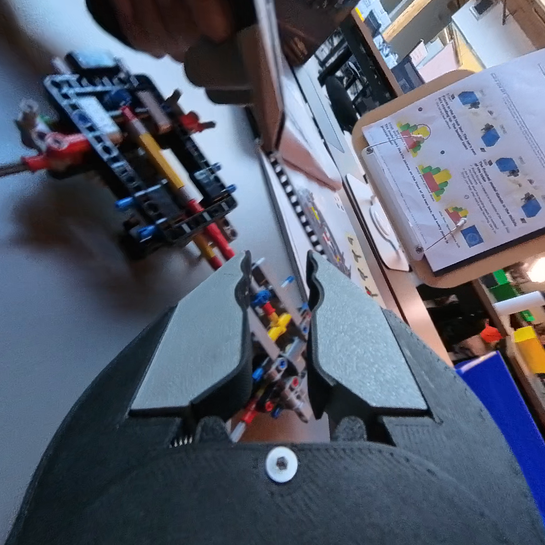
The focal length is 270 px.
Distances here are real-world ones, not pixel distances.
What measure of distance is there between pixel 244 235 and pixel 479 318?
6.346 ft

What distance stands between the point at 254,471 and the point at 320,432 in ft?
0.648

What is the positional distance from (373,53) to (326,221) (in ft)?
6.471

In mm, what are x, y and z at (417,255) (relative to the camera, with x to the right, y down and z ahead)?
(239, -28, 435)

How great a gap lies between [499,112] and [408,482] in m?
0.616

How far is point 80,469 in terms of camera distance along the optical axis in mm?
53

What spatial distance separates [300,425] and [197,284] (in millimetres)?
134

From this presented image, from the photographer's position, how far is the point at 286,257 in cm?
28.9

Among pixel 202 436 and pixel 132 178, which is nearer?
pixel 202 436

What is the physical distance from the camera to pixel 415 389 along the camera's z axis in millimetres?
66

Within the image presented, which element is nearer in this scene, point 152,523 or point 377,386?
point 152,523

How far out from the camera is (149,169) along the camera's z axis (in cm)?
15.5

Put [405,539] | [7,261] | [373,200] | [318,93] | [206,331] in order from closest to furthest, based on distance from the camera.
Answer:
[405,539] < [206,331] < [7,261] < [373,200] < [318,93]

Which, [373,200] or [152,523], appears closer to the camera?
[152,523]

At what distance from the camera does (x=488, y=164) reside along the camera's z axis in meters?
0.438

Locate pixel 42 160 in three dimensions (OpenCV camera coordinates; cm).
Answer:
(-10.0, -4.8, 12.2)

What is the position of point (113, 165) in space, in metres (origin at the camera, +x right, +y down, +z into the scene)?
(-0.075, -0.051, 0.132)

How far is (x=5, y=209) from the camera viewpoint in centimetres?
13.6

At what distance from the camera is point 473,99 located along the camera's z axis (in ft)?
1.489

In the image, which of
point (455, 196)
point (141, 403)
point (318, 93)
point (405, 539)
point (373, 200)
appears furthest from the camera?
point (318, 93)

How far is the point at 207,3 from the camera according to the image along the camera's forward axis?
156 mm

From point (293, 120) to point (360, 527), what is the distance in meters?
0.489

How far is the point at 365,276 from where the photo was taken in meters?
0.409
